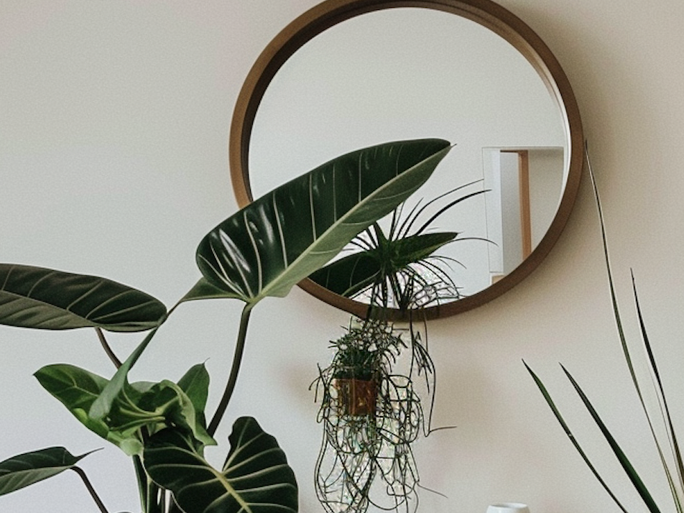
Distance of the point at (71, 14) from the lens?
The camera is 1.54m from the point at (71, 14).

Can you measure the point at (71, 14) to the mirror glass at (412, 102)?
The distance is about 0.45m.

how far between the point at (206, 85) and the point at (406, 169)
Somewhere around 0.43m.

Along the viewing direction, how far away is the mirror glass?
Approximately 1.53m.

